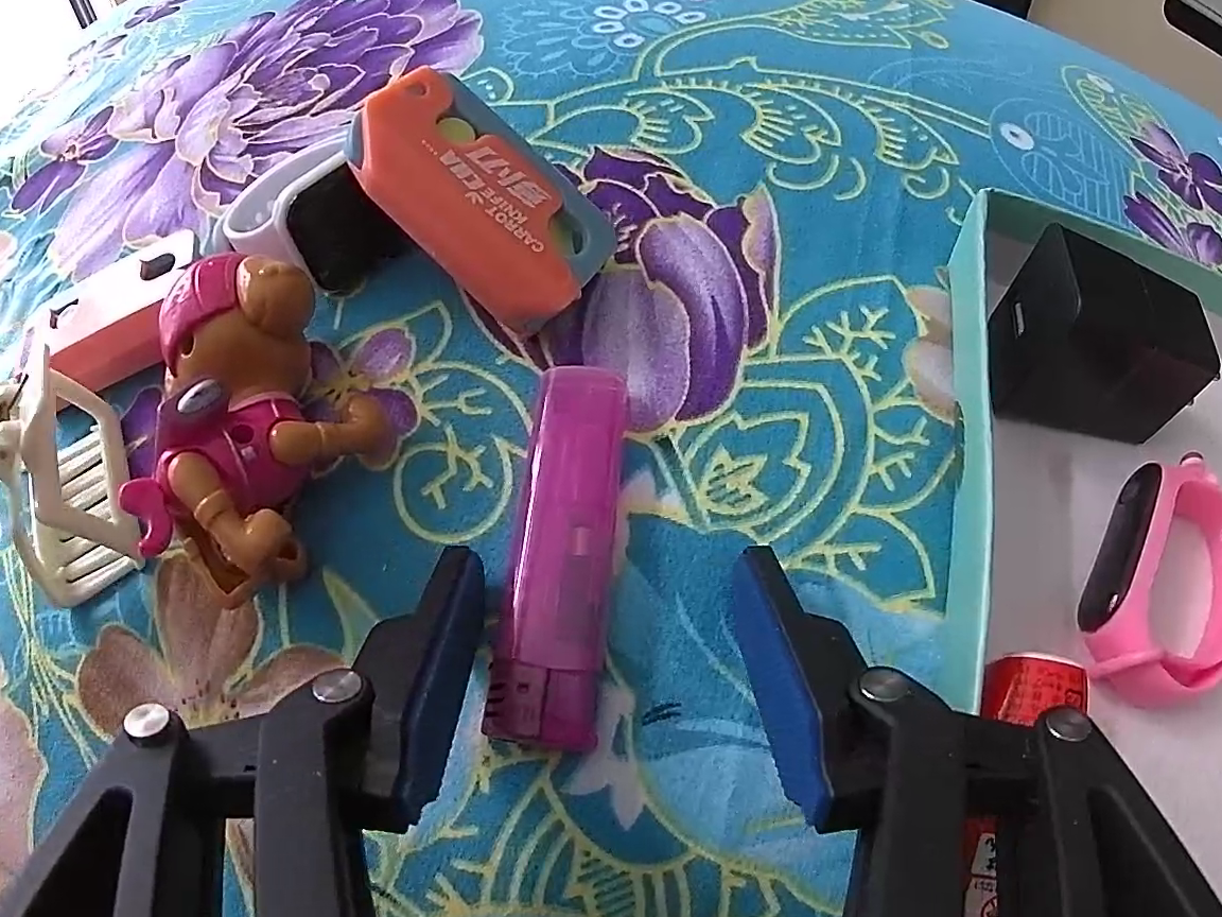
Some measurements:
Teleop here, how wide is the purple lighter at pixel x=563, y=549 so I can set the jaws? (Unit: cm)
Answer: 2.0 centimeters
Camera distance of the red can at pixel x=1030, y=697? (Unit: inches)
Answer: 3.4 inches
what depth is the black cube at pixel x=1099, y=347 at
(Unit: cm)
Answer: 10.8 centimeters
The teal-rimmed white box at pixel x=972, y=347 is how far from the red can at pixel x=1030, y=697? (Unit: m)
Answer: 0.074 meters
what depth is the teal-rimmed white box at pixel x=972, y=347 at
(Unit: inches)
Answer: 4.9 inches
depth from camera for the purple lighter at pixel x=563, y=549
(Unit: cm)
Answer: 12.0 centimeters
